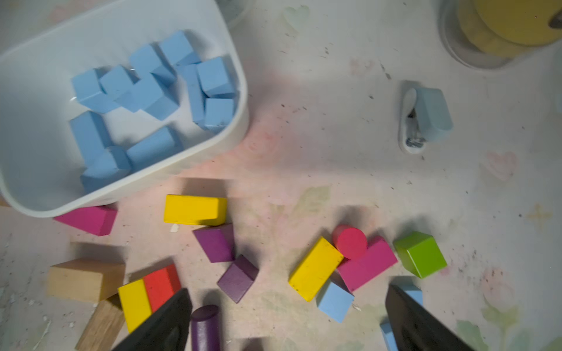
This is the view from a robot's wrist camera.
Measured from the camera, the green cube at (418, 251) is 20 centimeters away.
Taking its longest dimension, the blue brick at (88, 128) measures about 5 centimeters.
